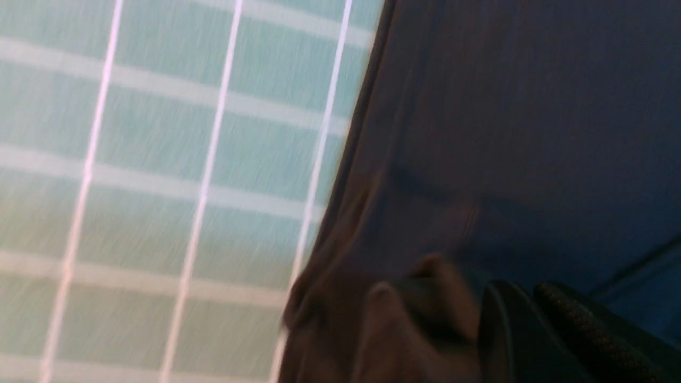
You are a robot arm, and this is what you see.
- how far is it the surface at column 28, row 28 to the surface at column 600, row 160
(A) 269 mm (B) 386 mm
- A
- What's the camera's distance to the surface at column 28, row 28?
(A) 127 mm (B) 194 mm (C) 83 mm
- B
- Camera-to-surface at column 93, row 182 range?
(A) 203 mm (B) 49 mm (C) 411 mm (D) 100 mm
- A
